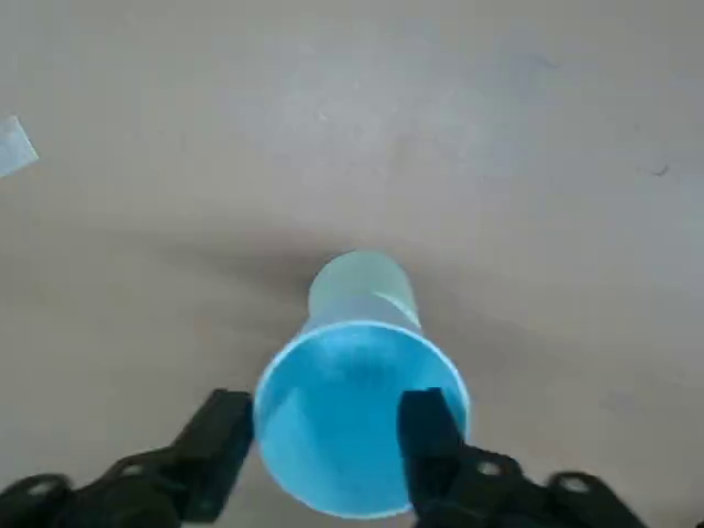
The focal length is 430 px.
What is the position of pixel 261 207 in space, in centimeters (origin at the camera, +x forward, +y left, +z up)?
(29.8, 6.6, 4.3)

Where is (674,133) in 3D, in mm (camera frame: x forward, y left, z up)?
(295, -223, 94)

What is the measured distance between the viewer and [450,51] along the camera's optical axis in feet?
0.920

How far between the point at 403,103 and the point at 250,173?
114 mm

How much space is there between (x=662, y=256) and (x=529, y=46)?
0.181 m

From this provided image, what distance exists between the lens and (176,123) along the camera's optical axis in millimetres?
285

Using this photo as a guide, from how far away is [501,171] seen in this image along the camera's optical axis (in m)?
0.297

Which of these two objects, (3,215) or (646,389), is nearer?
(3,215)

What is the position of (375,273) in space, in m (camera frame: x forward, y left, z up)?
(0.278, -0.013, -0.003)

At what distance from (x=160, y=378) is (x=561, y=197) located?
1.066 feet

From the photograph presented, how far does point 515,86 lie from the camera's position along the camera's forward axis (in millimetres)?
286

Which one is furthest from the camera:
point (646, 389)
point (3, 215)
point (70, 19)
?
point (646, 389)

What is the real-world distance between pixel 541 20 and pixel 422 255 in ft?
0.571

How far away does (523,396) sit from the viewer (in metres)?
0.331

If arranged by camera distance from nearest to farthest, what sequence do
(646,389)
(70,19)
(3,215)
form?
1. (70,19)
2. (3,215)
3. (646,389)

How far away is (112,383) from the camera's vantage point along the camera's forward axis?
32.1cm

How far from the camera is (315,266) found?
0.307m

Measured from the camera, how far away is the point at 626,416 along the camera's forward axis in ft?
1.107

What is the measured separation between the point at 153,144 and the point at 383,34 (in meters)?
0.171

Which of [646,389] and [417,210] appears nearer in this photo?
[417,210]

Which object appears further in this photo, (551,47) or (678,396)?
(678,396)

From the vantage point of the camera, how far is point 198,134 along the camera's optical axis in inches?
11.30

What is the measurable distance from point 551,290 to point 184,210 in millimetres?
272
